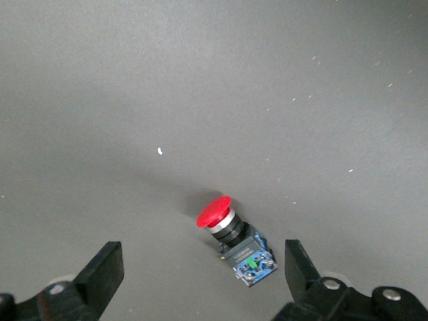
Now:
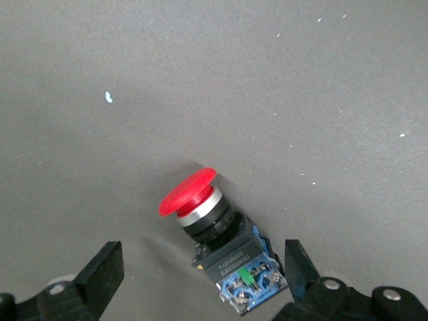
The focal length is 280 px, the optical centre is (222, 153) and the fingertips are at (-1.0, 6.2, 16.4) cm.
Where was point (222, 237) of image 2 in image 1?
[236, 239]
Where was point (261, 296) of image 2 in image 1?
[261, 275]
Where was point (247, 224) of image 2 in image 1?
[251, 231]
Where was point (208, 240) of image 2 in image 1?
[227, 241]
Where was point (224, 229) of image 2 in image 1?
[237, 234]
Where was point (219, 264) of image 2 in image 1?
[234, 256]
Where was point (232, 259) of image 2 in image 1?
[242, 252]
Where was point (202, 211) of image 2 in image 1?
[224, 224]
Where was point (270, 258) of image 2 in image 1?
[265, 251]
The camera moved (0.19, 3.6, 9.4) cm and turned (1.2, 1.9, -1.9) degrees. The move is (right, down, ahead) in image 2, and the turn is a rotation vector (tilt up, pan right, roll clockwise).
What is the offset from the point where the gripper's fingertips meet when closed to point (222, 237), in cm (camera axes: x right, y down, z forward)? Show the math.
In image 1: (236, 239)
Lens distortion: small
Corrected for the turn = (236, 239) rotated by (-1.2, -1.9, 1.9) degrees = (224, 246)
Parallax in y = 246 - 237 = 9 px, too small to triangulate
Estimated depth ≈ 15.2 cm
Right of the camera = (x - centre x) × depth / focal length = (222 - 222) × 15.2 / 280 = 0.0 cm
Down from the camera = (y - centre y) × depth / focal length = (237 - 153) × 15.2 / 280 = 4.6 cm
From the fingertips = (right, down, depth) - fingertips = (0.0, 4.6, 15.2) - (-1.0, 6.2, 16.4) = (1.0, -1.6, -1.2) cm
Between the fingers? maybe
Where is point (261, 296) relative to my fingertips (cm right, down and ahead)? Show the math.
In image 1: (261, 275)
Lens distortion: small
Corrected for the turn = (261, 275) rotated by (-1.2, -1.9, 1.9) degrees = (248, 283)
Parallax in x = 248 - 261 = -13 px
Pixels from centre = 248 - 222 = 26 px
Depth = (focal length × move right - pixels from centre × move ahead) / parallax = (280 × 0.19 - 26 × 9.4) / (-13) = (53.2 - 244.4) / (-13) = -191.2 / (-13) = 14.7 cm
Right of the camera = (x - centre x) × depth / focal length = (261 - 222) × 14.7 / 280 = 2.0 cm
Down from the camera = (y - centre y) × depth / focal length = (296 - 153) × 14.7 / 280 = 7.5 cm
From the fingertips = (right, down, depth) - fingertips = (2.0, 7.5, 14.7) - (-1.0, 6.2, 16.4) = (3.0, 1.3, -1.7) cm
Between the fingers? maybe
